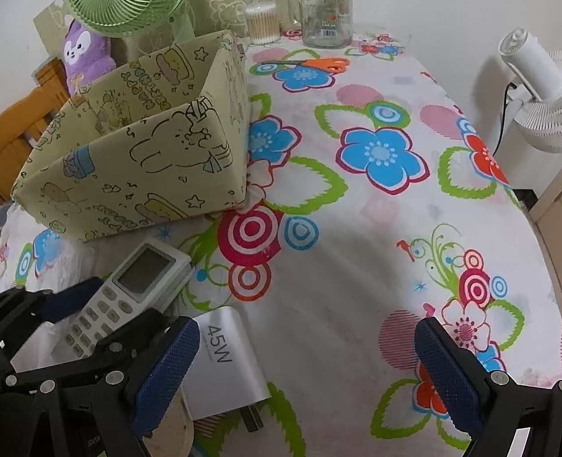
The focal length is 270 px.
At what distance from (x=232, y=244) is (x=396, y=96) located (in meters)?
0.246

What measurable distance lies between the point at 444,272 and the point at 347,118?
17.6cm

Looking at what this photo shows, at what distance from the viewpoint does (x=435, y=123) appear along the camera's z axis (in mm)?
238

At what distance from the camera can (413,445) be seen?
10.6 centimetres

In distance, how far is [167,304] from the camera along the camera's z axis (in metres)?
0.168

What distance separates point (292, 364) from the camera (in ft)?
0.478

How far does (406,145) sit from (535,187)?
124.1 cm

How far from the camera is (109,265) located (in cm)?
20.5

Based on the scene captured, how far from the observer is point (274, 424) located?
12.8 centimetres

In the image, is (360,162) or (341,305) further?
(360,162)

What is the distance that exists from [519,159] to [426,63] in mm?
642

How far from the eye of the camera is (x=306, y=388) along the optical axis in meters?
0.137

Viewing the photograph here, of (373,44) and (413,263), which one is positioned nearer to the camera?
(413,263)

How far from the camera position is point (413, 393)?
4.84 inches

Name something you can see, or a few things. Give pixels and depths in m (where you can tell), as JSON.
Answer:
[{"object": "glass jar", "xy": [326, 7]}, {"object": "flowered tablecloth", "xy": [353, 259], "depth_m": 0.174}, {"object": "white fan", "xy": [552, 100]}, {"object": "purple plush", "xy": [85, 56]}]

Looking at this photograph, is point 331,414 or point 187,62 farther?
point 187,62

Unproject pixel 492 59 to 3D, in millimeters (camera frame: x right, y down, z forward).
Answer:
(513, -443, 430)

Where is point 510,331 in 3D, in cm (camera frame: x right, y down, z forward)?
(15.4, 6.8, 12.6)
